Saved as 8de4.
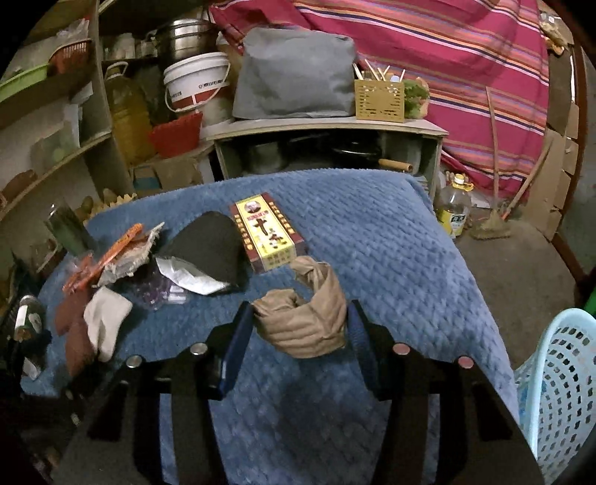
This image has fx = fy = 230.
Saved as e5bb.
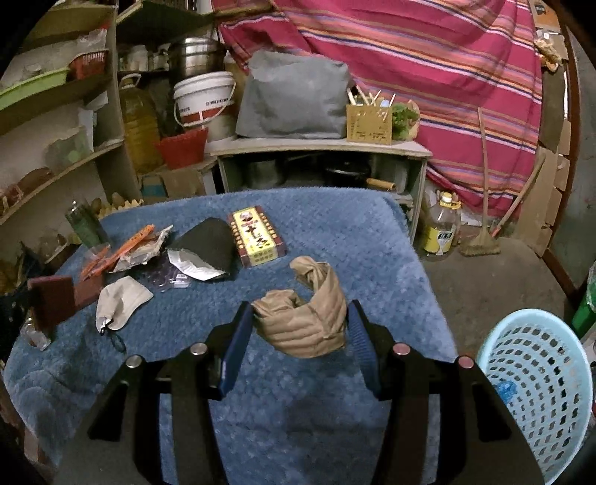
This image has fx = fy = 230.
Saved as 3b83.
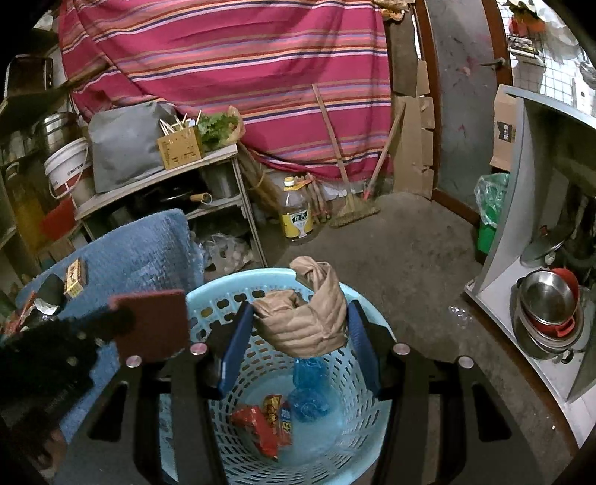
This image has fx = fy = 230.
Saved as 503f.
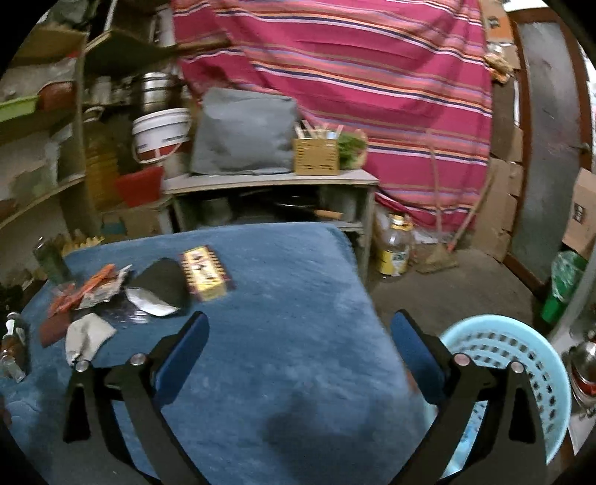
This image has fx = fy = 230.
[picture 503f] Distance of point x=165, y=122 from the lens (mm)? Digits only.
756

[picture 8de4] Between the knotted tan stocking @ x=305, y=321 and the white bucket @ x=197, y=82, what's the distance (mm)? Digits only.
953

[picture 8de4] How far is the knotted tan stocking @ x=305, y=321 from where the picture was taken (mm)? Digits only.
102

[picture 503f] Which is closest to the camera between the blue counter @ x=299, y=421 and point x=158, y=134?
blue counter @ x=299, y=421

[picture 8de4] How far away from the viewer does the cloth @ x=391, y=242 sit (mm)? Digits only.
234

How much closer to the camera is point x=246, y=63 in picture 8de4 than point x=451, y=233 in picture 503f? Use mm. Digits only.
639

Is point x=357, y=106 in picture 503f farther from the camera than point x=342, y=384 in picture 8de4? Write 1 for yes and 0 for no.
1

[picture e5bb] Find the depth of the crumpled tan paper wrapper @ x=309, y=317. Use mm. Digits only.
104

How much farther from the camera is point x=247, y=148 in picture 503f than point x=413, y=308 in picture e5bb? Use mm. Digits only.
557

